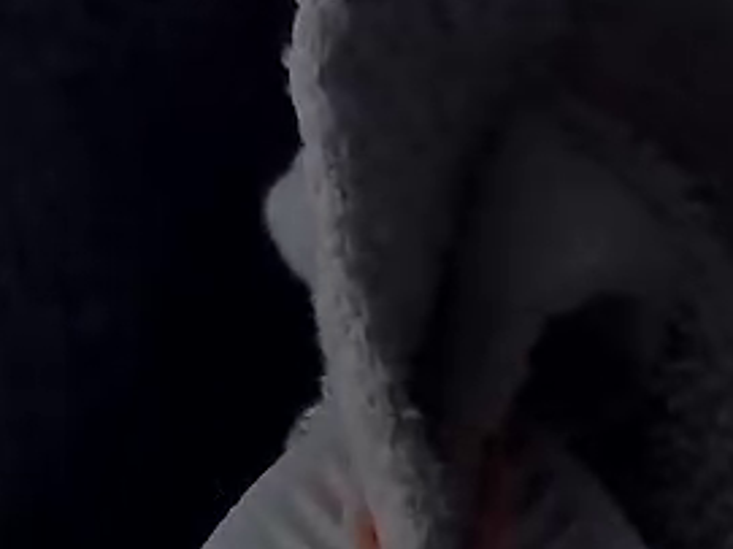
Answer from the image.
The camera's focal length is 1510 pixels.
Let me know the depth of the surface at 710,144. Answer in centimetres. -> The camera sees the surface at 710,144 at a depth of 16cm.
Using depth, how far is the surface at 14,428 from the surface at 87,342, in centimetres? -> Straight-line distance, the surface at 14,428 to the surface at 87,342: 2cm.
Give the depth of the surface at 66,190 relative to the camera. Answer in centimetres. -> The estimated depth of the surface at 66,190 from the camera is 27cm.
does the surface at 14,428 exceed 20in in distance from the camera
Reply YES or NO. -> NO
